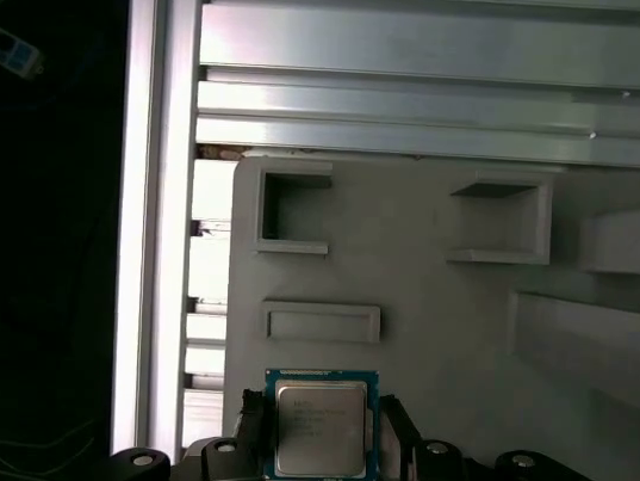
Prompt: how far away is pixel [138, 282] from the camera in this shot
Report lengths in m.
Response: That's 0.240m.

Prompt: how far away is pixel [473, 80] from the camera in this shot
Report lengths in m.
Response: That's 0.249m.

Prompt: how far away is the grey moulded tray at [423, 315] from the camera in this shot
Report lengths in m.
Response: That's 0.238m.

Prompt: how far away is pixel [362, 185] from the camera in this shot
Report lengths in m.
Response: That's 0.240m.

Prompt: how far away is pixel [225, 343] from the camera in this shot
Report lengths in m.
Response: That's 0.235m.

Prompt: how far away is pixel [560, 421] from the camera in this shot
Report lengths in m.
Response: That's 0.240m.

